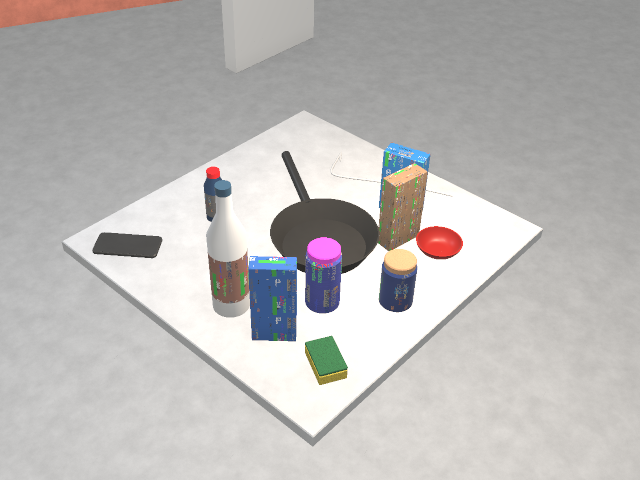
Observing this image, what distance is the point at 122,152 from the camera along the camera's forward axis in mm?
3091

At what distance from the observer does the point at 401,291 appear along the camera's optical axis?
1531 millimetres

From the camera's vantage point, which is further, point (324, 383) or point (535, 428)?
point (535, 428)

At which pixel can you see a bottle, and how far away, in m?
(227, 257), 1.451 m

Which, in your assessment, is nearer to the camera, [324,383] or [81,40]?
[324,383]

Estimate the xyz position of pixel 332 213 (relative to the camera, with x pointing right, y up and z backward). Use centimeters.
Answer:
(2.9, 6.1, -179.2)

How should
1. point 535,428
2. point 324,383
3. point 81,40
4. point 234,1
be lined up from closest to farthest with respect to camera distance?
point 324,383, point 535,428, point 234,1, point 81,40

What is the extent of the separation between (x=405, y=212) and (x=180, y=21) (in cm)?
273.7

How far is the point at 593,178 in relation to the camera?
3.026 metres

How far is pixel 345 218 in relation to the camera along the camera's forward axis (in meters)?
1.785

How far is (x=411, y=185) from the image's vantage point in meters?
1.637

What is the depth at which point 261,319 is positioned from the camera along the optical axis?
1470 millimetres

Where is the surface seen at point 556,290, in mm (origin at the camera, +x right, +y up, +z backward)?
(774, -165, -2536)

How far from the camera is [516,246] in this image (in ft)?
5.719

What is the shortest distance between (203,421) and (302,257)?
0.678 meters

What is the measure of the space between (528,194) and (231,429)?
1497mm

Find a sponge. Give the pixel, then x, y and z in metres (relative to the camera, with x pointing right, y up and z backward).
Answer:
[326,360], at (0.012, -0.223, -1.434)

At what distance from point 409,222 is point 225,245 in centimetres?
46.5

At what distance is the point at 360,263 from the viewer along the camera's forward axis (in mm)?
1673
